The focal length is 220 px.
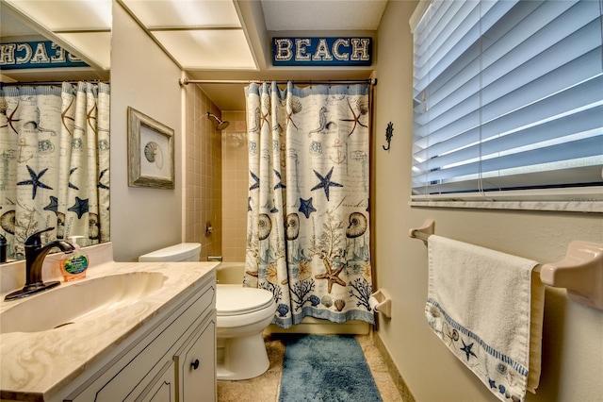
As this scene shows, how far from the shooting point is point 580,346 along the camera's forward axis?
432 mm

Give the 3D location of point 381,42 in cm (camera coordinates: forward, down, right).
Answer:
(157, -111, 56)

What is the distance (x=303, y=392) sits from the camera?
4.08 feet

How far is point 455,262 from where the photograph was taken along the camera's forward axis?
2.26 feet

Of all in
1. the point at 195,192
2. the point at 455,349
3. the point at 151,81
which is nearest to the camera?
the point at 455,349

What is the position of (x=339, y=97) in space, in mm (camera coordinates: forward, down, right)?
(1709, -791, 292)

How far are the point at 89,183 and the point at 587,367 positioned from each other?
160 cm

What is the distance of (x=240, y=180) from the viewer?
2.60m

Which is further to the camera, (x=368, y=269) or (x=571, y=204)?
(x=368, y=269)

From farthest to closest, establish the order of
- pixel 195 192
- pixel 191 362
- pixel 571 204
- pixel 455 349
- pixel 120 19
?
pixel 195 192, pixel 120 19, pixel 191 362, pixel 455 349, pixel 571 204

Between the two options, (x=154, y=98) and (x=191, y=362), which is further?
(x=154, y=98)

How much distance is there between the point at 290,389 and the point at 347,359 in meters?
0.44

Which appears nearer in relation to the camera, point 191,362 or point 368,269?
point 191,362

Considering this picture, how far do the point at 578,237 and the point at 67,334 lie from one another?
1044 mm

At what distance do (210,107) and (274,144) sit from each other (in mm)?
1062

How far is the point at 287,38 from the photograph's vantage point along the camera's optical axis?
1.70m

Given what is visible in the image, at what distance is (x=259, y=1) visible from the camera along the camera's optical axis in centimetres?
142

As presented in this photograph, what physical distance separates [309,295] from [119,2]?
211cm

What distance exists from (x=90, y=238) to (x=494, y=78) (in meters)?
1.58

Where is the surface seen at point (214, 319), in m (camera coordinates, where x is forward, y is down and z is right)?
(1.01, 0.54, -0.40)

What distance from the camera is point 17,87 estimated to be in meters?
0.69

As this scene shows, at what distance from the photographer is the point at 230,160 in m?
2.60

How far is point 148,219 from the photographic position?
1384 mm
